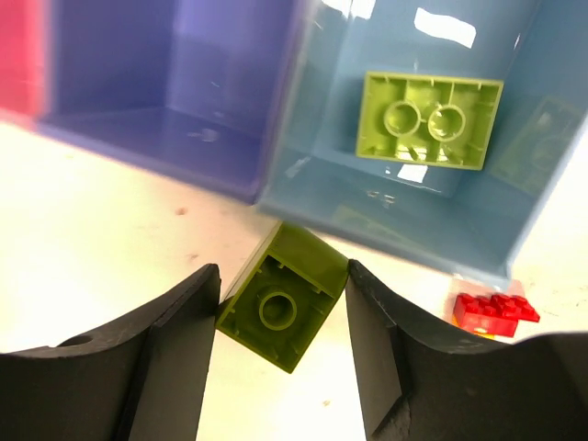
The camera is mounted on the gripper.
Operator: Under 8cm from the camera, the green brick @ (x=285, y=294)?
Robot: no
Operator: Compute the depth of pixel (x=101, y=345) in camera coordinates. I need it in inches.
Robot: 2.7
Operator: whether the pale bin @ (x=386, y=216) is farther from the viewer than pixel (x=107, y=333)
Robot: yes
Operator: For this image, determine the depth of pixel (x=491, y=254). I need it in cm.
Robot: 10.6
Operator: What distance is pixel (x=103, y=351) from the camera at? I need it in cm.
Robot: 6.1
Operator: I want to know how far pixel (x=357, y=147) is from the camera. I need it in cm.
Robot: 13.9
